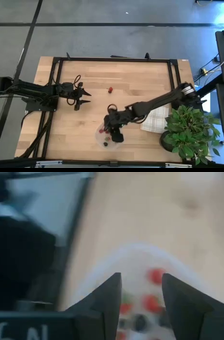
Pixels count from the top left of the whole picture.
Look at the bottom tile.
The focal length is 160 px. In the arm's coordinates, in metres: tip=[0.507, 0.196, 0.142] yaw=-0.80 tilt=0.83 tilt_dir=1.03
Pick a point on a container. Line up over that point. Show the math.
Container: at (138, 292)
Where the gripper would land: (160, 310)
Gap right in the image ≈ -0.032 m
Gap up in the image ≈ 0.029 m
Image right, in the arm's axes = (cos(yaw), sin(yaw)) = (cos(-0.80), sin(-0.80)) = (0.697, -0.717)
Image up, in the arm's axes = (-sin(yaw), cos(yaw)) = (0.717, 0.697)
Move = gap right * image right + gap up * image up = -0.032 * (0.697, -0.717) + 0.029 * (0.717, 0.697) = (-0.002, 0.043) m
Target = tip + move = (0.507, 0.196) + (-0.002, 0.043) = (0.505, 0.239) m
Length of the move = sqrt((-0.002)^2 + 0.043^2) = 0.043 m
Lined up to begin with (within 0.02 m)? 0.043 >= 0.02, so no
